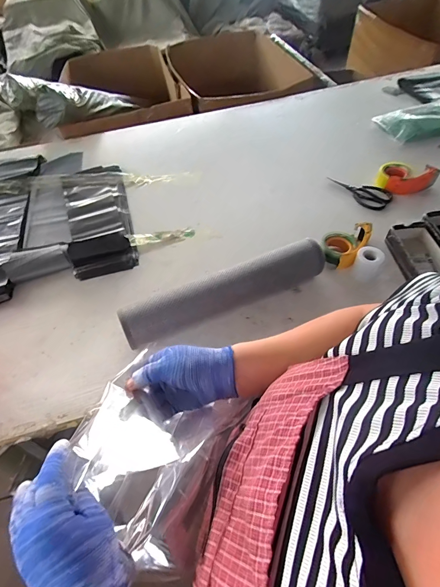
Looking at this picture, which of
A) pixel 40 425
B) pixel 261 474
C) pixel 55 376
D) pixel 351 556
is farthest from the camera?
pixel 55 376

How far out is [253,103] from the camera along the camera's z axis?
1.570 meters

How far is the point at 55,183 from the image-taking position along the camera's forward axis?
118.3cm

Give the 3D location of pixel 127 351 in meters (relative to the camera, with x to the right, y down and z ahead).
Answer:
(-0.214, 0.135, 0.760)

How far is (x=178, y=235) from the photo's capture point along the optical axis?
100.0 centimetres

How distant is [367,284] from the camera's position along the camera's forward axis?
817mm

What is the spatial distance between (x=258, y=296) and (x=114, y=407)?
0.451 metres

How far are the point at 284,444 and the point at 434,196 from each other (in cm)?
111.5

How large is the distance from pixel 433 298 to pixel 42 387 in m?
0.761

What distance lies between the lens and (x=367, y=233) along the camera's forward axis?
2.876 ft

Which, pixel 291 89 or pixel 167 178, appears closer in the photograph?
pixel 167 178

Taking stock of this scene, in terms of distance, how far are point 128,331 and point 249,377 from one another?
36.7 centimetres

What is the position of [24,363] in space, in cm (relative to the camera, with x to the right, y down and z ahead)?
(-45.8, 16.4, 76.3)

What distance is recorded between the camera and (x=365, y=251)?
2.657ft

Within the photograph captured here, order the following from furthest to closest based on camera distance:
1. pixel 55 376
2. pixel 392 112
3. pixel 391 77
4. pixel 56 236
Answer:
pixel 391 77, pixel 392 112, pixel 56 236, pixel 55 376

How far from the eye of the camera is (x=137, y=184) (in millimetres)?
1188

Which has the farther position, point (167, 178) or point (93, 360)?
point (167, 178)

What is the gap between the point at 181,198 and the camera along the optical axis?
113.2 centimetres

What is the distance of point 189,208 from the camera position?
3.761 ft

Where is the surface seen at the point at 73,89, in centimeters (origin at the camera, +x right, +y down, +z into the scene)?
(-67.8, -94.3, 151.2)

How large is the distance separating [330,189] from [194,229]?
47.9cm

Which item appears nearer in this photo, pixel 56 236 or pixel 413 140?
pixel 56 236

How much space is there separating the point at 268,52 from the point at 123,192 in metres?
1.823
